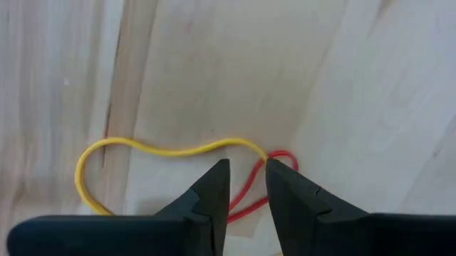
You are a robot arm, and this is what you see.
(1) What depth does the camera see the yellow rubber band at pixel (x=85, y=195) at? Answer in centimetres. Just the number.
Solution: 11.3
